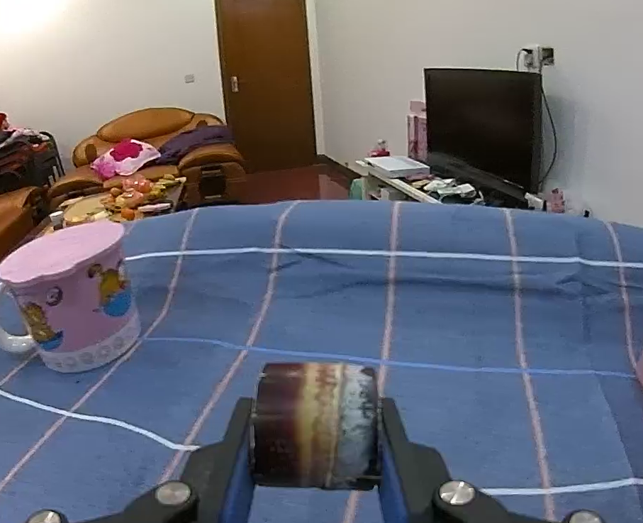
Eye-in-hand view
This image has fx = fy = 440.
Measure the straight-line distance from the TV located at x=483, y=126 to the blue checked cloth located at x=469, y=314.
1.568 metres
please estimate depth for the blue checked cloth located at x=469, y=314
0.285 metres
From the camera, how far is the pink cartoon mug located at x=72, y=307?
0.252 metres
Please estimate how far the wooden door located at x=265, y=69 lies from the short printed cylinder located at x=317, y=435.
4.387 metres
Please report the distance between the lens and the wooden door located at x=265, y=69.
3.989 metres
How far do you reckon point x=210, y=218 is from the pink cartoon mug located at x=72, y=307?
0.155 metres
